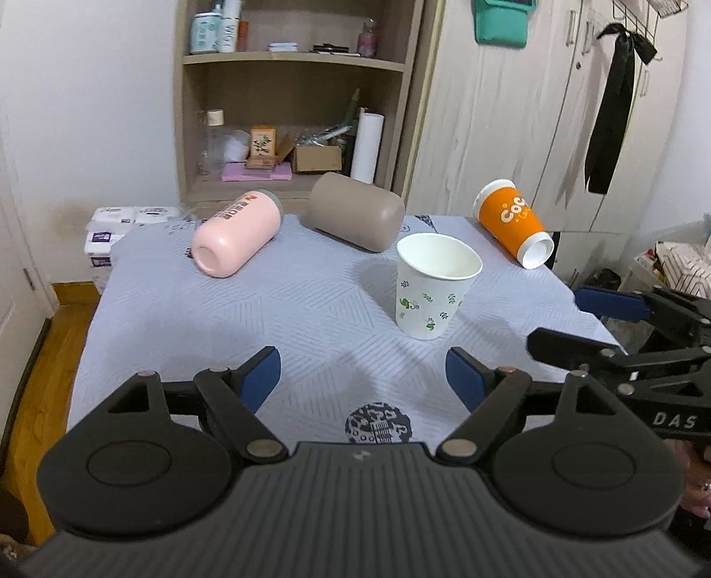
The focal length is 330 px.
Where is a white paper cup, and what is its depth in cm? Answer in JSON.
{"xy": [433, 290], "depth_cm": 26.4}
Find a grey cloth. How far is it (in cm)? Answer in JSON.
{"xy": [317, 298], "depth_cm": 33.0}
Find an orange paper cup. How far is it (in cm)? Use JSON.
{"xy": [502, 209], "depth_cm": 46.4}
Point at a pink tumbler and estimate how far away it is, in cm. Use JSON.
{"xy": [225, 241], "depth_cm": 30.5}
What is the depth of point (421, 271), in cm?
25.7
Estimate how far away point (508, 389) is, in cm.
8.3
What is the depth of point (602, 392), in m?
0.070
